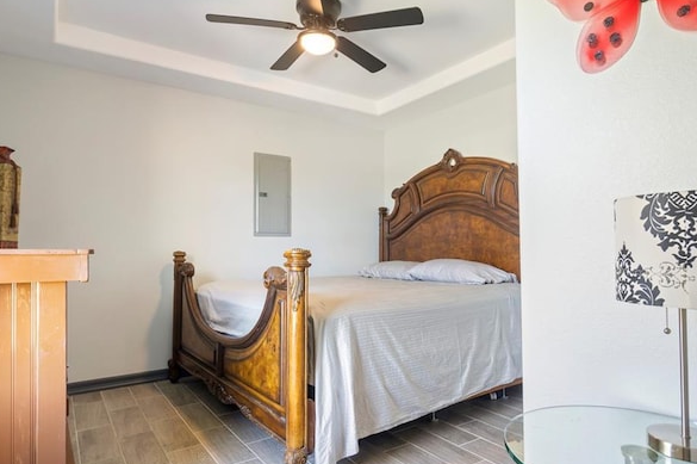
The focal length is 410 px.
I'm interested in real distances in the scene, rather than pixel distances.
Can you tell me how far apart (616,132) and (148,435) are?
8.68 feet

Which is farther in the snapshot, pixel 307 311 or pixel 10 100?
pixel 10 100

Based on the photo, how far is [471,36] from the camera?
9.70 feet

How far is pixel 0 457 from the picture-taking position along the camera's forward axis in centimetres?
118

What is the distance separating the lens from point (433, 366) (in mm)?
2180

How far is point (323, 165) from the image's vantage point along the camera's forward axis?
438 cm

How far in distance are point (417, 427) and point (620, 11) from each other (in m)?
2.20

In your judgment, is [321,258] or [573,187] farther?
[321,258]

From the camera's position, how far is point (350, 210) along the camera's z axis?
4.56 m

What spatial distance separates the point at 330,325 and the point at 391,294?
78 cm

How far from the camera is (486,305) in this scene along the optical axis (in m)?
2.54

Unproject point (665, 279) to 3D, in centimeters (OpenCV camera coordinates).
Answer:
(63, 9, 81)

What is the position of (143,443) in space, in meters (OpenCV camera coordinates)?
(-1.11, 1.14, 2.23)

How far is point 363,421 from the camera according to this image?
1.87 metres

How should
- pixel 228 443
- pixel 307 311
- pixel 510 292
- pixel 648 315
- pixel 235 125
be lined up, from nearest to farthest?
1. pixel 648 315
2. pixel 307 311
3. pixel 228 443
4. pixel 510 292
5. pixel 235 125

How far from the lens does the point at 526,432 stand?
111 centimetres

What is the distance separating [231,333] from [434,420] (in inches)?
53.2

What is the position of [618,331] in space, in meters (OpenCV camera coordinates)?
(0.77, 0.28, 1.16)

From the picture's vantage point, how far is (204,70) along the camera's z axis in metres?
3.31

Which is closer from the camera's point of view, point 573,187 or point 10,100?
point 573,187

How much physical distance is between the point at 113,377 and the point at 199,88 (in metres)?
2.44

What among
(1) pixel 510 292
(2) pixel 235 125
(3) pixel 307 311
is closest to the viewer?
(3) pixel 307 311

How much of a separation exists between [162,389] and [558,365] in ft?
9.53
